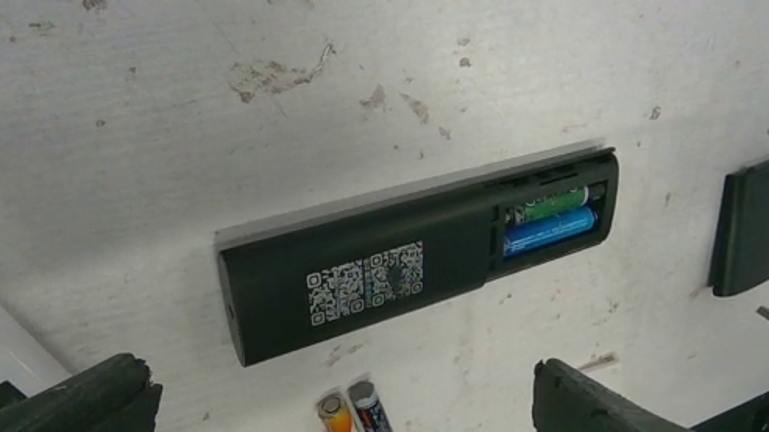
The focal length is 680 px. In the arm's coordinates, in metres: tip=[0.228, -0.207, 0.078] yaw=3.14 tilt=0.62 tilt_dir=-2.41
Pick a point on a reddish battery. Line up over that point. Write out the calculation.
Reddish battery: pixel (336, 417)
Spot straight below the gripper: (254, 271)
Offset right in the picture ≈ 0.028 m
Offset up in the picture ≈ -0.067 m
Picture right, in the arm's axes = (cos(yaw), sin(yaw)) = (cos(3.14), sin(3.14)) = (-1.000, 0.002)
Picture up, in the arm's axes = (-sin(yaw), cos(yaw)) = (-0.002, -1.000)
Move = offset right * picture right + offset up * picture up = 0.028 * (-1.000, 0.002) + (-0.067) * (-0.002, -1.000) = (-0.028, 0.067) m
New position = tip + move = (0.228, -0.207) + (-0.028, 0.067) = (0.200, -0.140) m
Distance to move = sqrt((-0.028)^2 + 0.067^2) = 0.073 m
Lined up already (within 0.02 m)? 0.073 >= 0.02, so no
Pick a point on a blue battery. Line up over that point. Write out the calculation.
Blue battery: pixel (534, 234)
Spot straight below the gripper: (254, 271)
Offset right in the picture ≈ 0.105 m
Offset up in the picture ≈ -0.009 m, ignoring height (the point only appears above the landing spot because of the viewpoint)
Picture right, in the arm's axes = (cos(yaw), sin(yaw)) = (cos(3.14), sin(3.14)) = (-1.000, 0.002)
Picture up, in the arm's axes = (-sin(yaw), cos(yaw)) = (-0.002, -1.000)
Move = offset right * picture right + offset up * picture up = 0.105 * (-1.000, 0.002) + (-0.009) * (-0.002, -1.000) = (-0.105, 0.009) m
New position = tip + move = (0.228, -0.207) + (-0.105, 0.009) = (0.123, -0.198) m
Distance to move = sqrt((-0.105)^2 + 0.009^2) = 0.105 m
Lined up already (within 0.02 m)? 0.105 >= 0.02, so no
